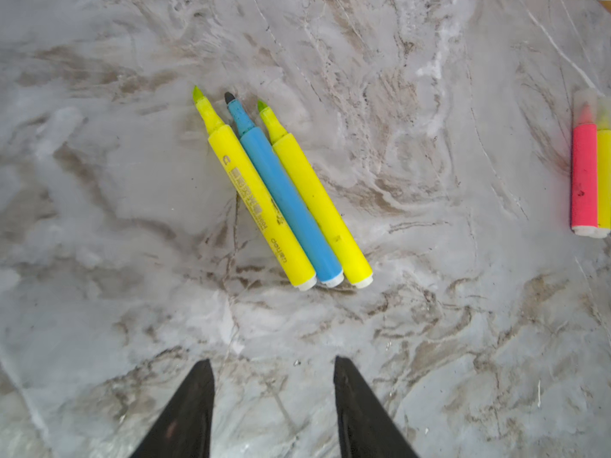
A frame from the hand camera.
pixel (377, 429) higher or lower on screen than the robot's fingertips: lower
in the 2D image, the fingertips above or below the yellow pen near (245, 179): below
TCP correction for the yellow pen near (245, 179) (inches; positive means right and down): (-0.6, -1.2)
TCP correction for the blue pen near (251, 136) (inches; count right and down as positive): (-0.5, -2.0)
